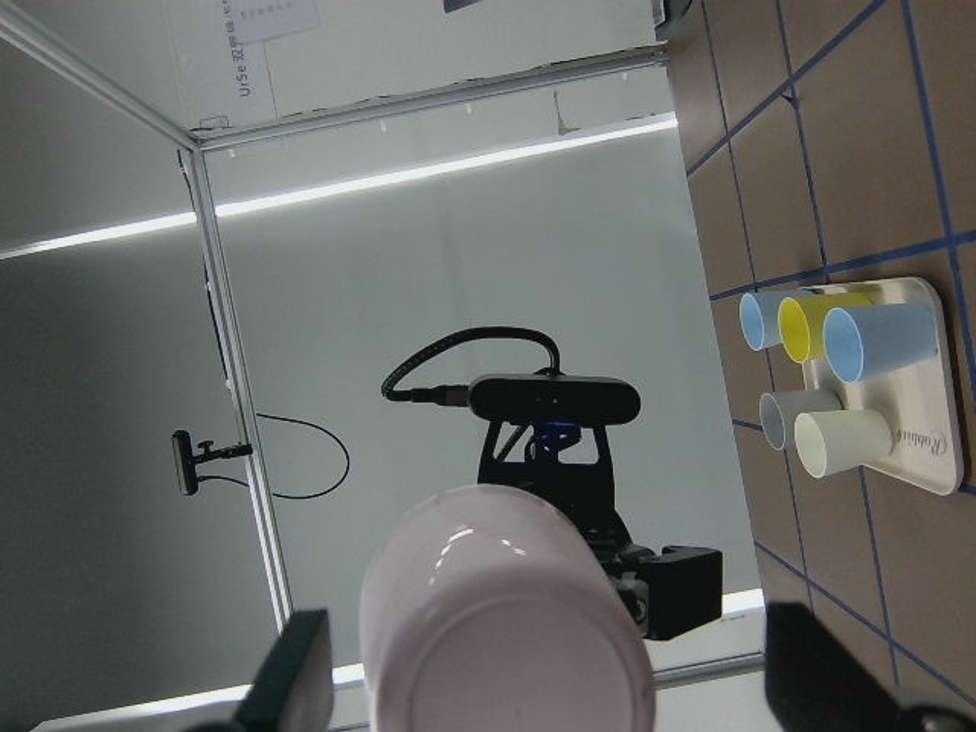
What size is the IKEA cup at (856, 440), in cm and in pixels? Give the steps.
Actual span ~ 10.8 cm
Edge pixels: (796, 447), (891, 436)
Apparent span = sqrt((891 - 796)**2 + (447 - 436)**2) = 96 px
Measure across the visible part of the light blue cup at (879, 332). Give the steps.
Actual span ~ 6.8 cm
Edge pixels: (877, 305), (883, 375)
Apparent span = sqrt((883 - 877)**2 + (375 - 305)**2) = 70 px
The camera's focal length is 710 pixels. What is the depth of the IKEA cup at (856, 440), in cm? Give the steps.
Distance = focal length * actual span / apparent span = 710 * 10.8 / 96 = 79.9 cm
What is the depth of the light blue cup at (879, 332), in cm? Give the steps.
Distance = focal length * actual span / apparent span = 710 * 6.8 / 70 = 69.0 cm
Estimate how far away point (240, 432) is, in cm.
133.1
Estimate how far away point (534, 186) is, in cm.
232.5
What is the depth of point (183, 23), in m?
2.349
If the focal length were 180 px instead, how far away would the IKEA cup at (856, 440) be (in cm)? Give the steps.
Distance = focal length * actual span / apparent span = 180 * 10.8 / 96 = 20.3 cm
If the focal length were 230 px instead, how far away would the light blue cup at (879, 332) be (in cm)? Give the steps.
Distance = focal length * actual span / apparent span = 230 * 6.8 / 70 = 22.3 cm
